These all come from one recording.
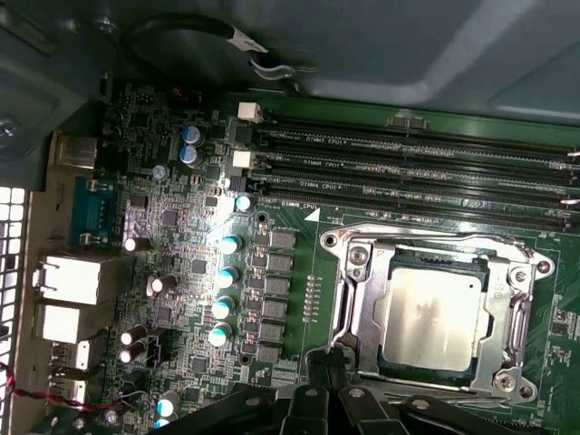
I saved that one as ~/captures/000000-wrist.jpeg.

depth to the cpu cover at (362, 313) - 6in
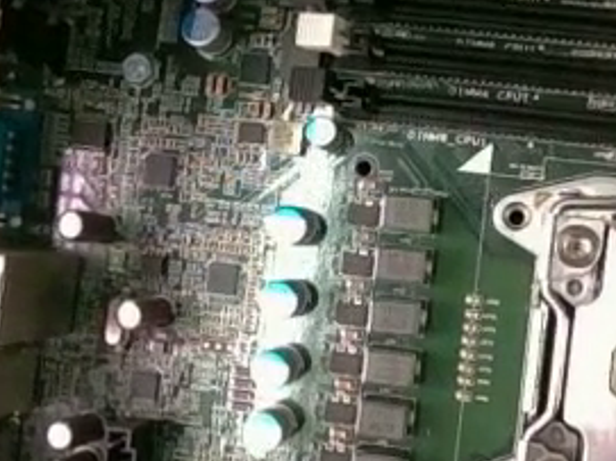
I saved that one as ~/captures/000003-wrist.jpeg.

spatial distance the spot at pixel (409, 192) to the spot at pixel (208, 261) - 2in
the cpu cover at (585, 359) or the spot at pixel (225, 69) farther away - the spot at pixel (225, 69)
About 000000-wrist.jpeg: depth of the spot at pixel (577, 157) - 6in
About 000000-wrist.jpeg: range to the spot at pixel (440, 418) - 4in
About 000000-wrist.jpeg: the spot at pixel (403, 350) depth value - 6in
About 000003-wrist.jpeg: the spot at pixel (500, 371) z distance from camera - 7in
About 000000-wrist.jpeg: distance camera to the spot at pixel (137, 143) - 7in
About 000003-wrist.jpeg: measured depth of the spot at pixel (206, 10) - 7in
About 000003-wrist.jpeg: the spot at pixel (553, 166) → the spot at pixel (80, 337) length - 4in
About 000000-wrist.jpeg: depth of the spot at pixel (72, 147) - 6in
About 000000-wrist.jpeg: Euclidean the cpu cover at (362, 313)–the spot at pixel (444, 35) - 4in
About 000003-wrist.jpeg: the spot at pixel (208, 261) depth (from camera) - 8in
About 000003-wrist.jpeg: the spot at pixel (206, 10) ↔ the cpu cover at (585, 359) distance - 4in
